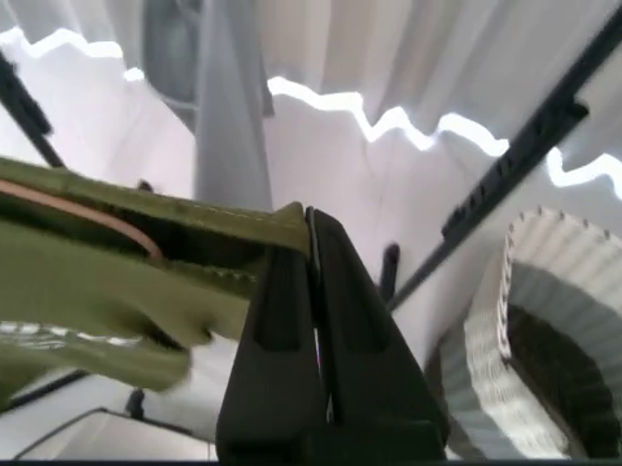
From this vantage point, how far off is point (443, 57)? Use centimetres. Leave out the unit. -> 116.5
Which sits further from the lens, point (322, 20) or point (548, 272)? -> point (322, 20)
Is distance camera to point (351, 161) smaller than 90 cm? Yes or no? -> no
Estimate the distance between the camera and point (513, 60). Use centimetres. Leave out the unit. -> 113.8
Depth reading at point (408, 66)? Use centimetres. Leave out the unit. -> 121.6
